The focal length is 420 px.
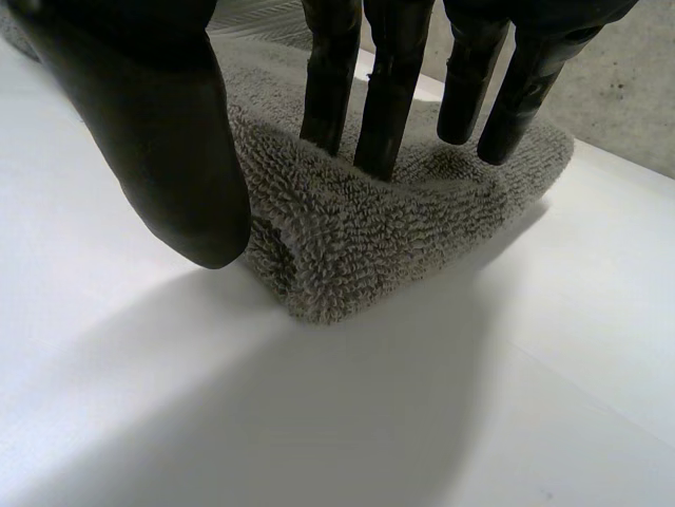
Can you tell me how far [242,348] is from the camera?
21.7cm

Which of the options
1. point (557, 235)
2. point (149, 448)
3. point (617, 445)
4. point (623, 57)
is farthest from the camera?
point (623, 57)

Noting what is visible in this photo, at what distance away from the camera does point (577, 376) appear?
24.5 cm

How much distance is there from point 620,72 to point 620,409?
47.7 cm

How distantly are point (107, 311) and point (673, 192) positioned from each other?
22.88 inches

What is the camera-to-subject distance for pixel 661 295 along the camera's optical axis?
0.31 m

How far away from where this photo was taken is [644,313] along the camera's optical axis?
295 mm

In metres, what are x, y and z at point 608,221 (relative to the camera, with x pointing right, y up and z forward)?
(0.249, 0.026, 0.373)

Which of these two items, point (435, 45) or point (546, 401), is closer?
point (546, 401)

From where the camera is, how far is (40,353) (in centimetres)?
19.7

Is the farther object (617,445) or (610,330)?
(610,330)

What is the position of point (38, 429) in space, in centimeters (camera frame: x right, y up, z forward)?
(-12.5, -7.6, 17.4)

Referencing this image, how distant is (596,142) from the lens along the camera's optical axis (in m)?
0.56

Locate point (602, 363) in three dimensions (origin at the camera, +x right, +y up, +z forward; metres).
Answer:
(0.167, -0.071, 0.255)

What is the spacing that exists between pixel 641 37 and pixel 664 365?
0.44 meters

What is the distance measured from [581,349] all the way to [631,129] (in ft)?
1.39

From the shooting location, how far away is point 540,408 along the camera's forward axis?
0.23m

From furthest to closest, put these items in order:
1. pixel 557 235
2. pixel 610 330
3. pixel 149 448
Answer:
pixel 557 235
pixel 610 330
pixel 149 448

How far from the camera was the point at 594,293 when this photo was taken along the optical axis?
0.30 meters

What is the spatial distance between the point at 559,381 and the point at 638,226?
0.23m

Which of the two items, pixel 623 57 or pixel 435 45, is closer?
pixel 623 57

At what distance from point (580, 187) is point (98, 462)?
45.6 centimetres

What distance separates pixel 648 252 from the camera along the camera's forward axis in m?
0.35
